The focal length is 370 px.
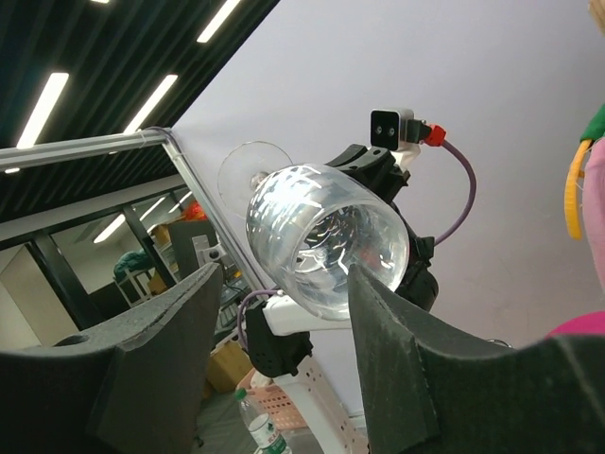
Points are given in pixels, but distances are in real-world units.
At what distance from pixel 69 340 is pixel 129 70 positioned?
2.901 meters

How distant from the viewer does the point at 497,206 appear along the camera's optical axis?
2.169 feet

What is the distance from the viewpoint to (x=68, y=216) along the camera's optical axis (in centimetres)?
387.3

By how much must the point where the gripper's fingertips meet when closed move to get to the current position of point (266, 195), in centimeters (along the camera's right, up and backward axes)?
(-1.1, 3.5, -4.6)

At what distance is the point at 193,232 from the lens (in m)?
0.994

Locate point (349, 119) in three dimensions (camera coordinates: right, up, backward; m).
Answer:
(0.100, 0.211, -0.739)

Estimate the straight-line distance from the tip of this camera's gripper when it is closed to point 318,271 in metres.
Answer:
0.047

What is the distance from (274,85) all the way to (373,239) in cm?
68.6

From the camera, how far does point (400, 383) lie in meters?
0.074

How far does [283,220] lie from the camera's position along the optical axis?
0.175 metres

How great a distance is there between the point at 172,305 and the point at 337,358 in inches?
36.65

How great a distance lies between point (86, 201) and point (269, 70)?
3974 millimetres

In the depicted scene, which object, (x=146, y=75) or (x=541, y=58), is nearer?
(x=541, y=58)

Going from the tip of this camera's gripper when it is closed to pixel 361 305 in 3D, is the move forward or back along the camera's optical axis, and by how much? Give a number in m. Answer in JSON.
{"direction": "back", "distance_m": 0.033}

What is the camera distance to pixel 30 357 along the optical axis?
0.044 meters

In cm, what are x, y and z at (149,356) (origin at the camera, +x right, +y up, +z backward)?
(-3.2, -2.8, -7.8)

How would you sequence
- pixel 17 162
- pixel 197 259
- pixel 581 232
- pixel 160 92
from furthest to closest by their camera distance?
pixel 160 92, pixel 197 259, pixel 17 162, pixel 581 232

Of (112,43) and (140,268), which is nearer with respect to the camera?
(112,43)

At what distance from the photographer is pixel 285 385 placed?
0.592 m

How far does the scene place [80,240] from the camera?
4031 millimetres

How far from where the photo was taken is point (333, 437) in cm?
58.5

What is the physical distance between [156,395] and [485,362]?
7.0cm

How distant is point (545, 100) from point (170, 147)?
83.8 cm

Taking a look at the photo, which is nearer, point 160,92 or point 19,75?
point 19,75

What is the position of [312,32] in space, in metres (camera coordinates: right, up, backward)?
(0.025, 0.376, -0.717)

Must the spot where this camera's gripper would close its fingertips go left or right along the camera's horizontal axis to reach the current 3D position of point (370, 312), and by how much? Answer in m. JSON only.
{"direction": "right", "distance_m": 0.026}

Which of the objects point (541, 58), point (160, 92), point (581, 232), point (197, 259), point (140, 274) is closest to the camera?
point (581, 232)
